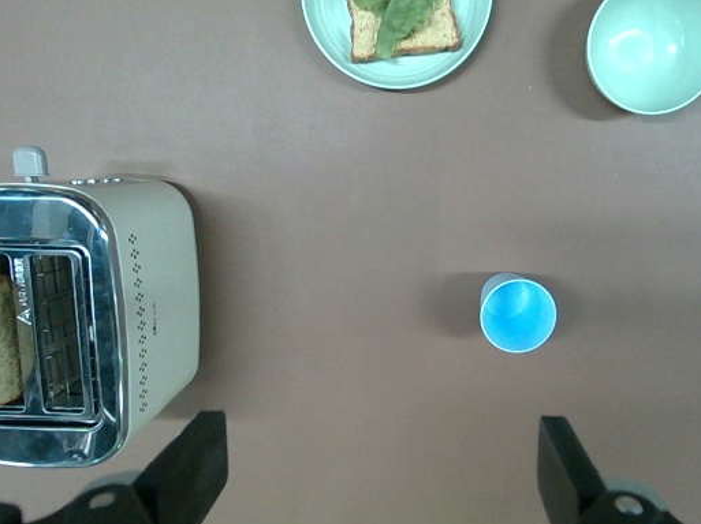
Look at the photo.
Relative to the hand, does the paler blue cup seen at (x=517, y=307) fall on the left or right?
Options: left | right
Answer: right
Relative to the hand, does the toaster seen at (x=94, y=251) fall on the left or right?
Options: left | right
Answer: left
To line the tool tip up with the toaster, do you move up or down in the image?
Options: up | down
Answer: up
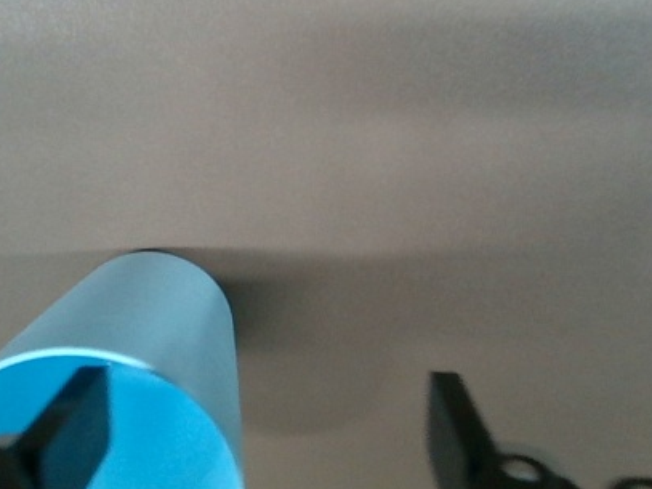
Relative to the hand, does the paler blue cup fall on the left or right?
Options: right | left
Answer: left
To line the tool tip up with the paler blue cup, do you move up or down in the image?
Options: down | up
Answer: up
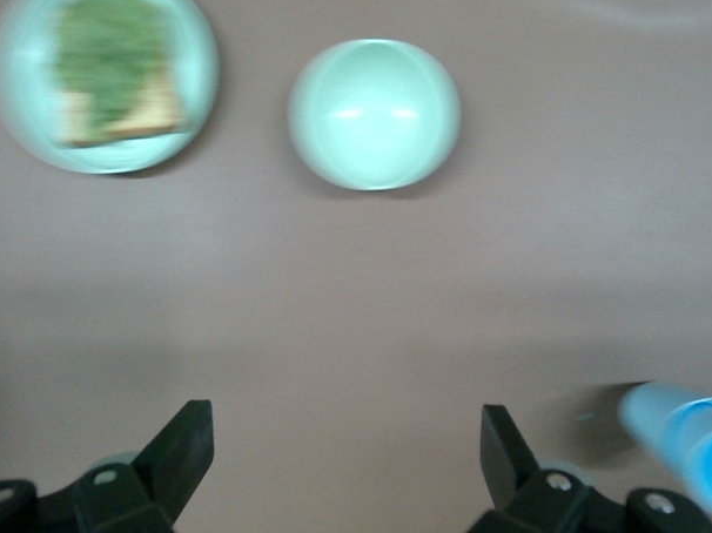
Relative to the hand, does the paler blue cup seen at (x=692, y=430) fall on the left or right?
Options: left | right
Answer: right
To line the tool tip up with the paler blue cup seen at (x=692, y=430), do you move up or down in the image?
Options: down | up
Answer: down
